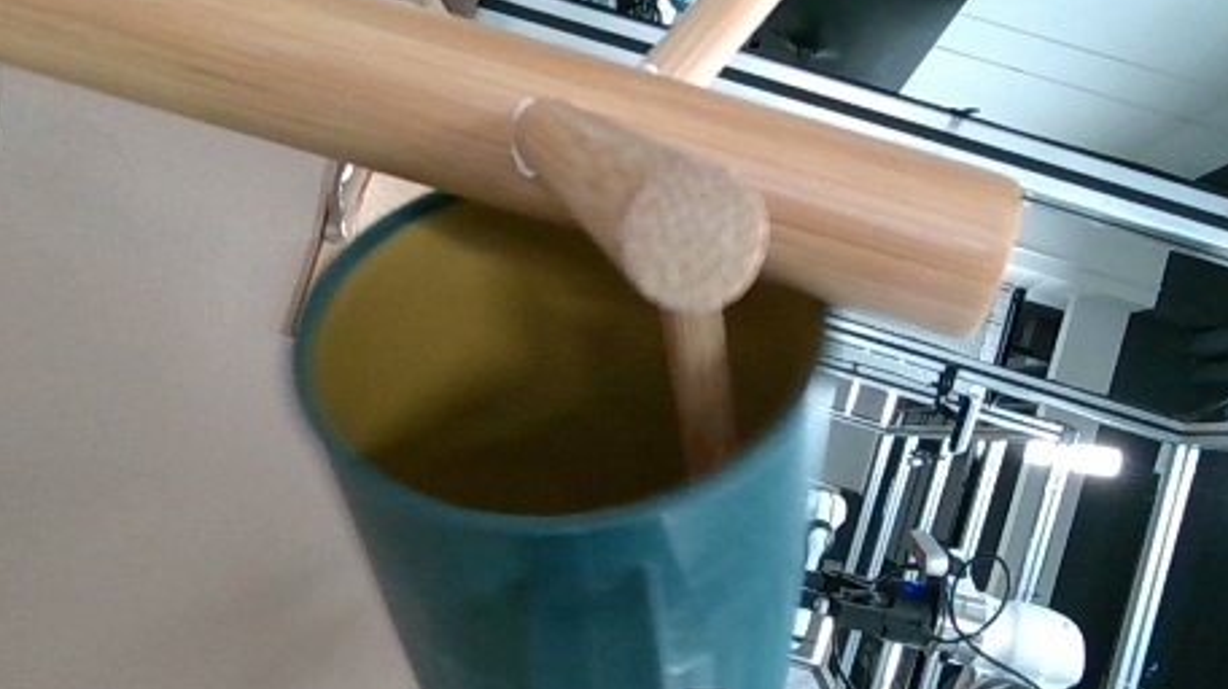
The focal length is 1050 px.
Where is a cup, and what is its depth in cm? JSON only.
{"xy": [483, 391], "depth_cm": 19.9}
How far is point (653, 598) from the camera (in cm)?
12.9
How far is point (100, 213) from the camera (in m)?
0.424
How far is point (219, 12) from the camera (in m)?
0.133
